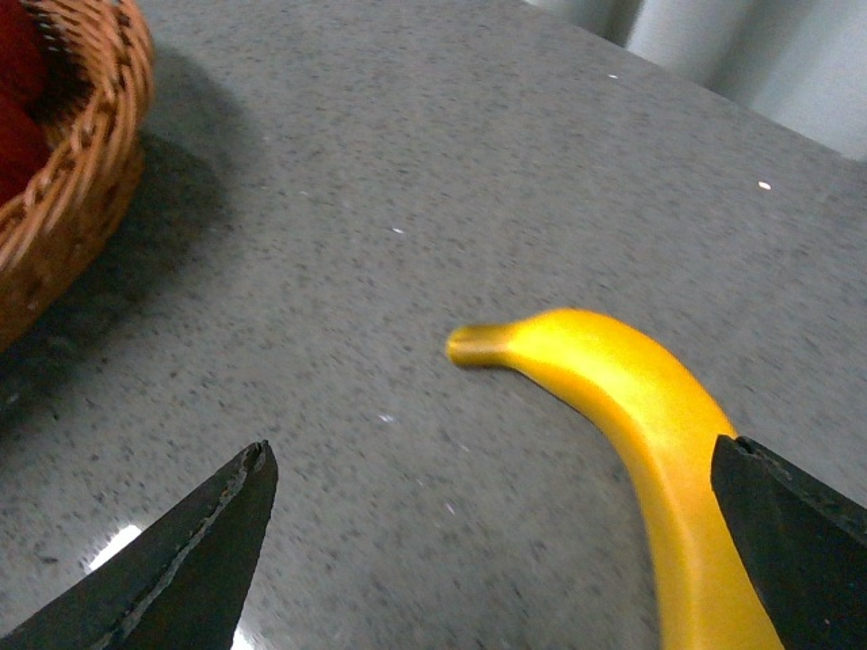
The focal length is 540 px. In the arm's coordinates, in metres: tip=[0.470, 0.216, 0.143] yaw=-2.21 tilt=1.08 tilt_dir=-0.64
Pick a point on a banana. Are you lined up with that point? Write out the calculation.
Banana: pixel (610, 371)
Going straight down, the gripper lands at: (452, 557)
Gap right in the picture ≈ 0.057 m
Gap up in the picture ≈ 0.060 m
Picture right, in the arm's axes = (cos(yaw), sin(yaw)) = (cos(-2.21), sin(-2.21)) = (-0.597, -0.803)
Picture up, in the arm's axes = (-sin(yaw), cos(yaw)) = (0.803, -0.597)
Move = gap right · picture right + gap up · picture up = 0.057 · (-0.597, -0.803) + 0.060 · (0.803, -0.597) = (0.014, -0.082) m
New position = tip + move = (0.470, 0.216) + (0.014, -0.082) = (0.484, 0.134) m
Distance to move = √(0.014² + (-0.082)²) = 0.083 m
Lined up (within 0.02 m)? 0.083 ≥ 0.02, so no
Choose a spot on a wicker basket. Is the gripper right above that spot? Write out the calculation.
Wicker basket: pixel (56, 226)
Going straight down, the gripper lands at: (452, 557)
Gap right in the picture ≈ -0.144 m
Gap up in the picture ≈ 0.098 m
Picture right, in the arm's axes = (cos(yaw), sin(yaw)) = (cos(-2.21), sin(-2.21)) = (-0.597, -0.803)
Picture up, in the arm's axes = (-sin(yaw), cos(yaw)) = (0.803, -0.597)
Move = gap right · picture right + gap up · picture up = -0.144 · (-0.597, -0.803) + 0.098 · (0.803, -0.597) = (0.165, 0.057) m
New position = tip + move = (0.470, 0.216) + (0.165, 0.057) = (0.635, 0.273) m
Distance to move = √(0.165² + 0.057²) = 0.175 m
Lined up (within 0.02 m)? 0.175 ≥ 0.02, so no
